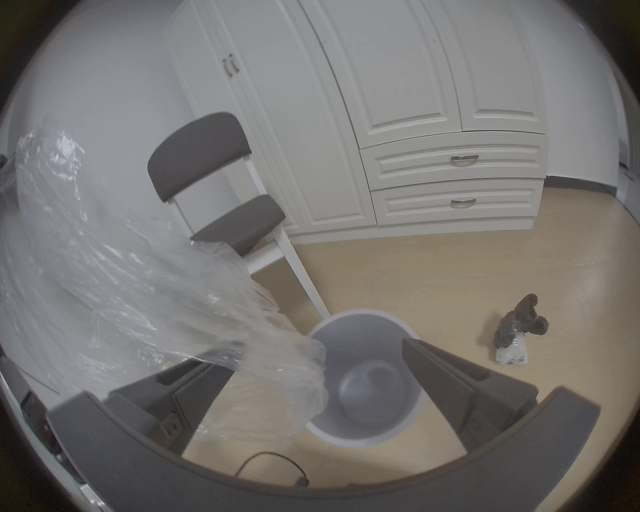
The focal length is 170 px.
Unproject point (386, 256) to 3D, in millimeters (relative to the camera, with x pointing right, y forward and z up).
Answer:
(301, 753, 3)

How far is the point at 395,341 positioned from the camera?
295 millimetres

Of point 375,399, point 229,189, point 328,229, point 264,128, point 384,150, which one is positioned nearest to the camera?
point 375,399

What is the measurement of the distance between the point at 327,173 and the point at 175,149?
0.617 m

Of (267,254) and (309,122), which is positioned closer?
(267,254)

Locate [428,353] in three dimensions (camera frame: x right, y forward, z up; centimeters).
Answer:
(5.2, 6.7, -4.6)

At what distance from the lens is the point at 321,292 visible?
730 mm

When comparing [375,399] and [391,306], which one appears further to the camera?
[391,306]

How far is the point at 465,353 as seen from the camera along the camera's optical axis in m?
0.341

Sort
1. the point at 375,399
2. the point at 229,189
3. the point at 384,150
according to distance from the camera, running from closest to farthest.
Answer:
1. the point at 375,399
2. the point at 384,150
3. the point at 229,189

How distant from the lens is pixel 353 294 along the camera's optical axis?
0.657 m

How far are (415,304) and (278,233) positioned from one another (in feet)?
1.592

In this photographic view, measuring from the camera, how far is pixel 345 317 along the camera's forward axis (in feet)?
1.064

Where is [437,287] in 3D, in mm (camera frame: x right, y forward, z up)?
(411, 531, -107)

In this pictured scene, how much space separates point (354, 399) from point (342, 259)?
60.1 cm

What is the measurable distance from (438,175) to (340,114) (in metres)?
0.445

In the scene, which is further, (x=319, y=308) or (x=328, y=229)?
(x=328, y=229)

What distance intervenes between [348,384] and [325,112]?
920 millimetres

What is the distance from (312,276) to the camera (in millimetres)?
833

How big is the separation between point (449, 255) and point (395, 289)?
11.24 inches

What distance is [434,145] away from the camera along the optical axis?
19.13 inches

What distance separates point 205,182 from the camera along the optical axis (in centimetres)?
100.4

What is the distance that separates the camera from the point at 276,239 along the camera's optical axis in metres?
0.348
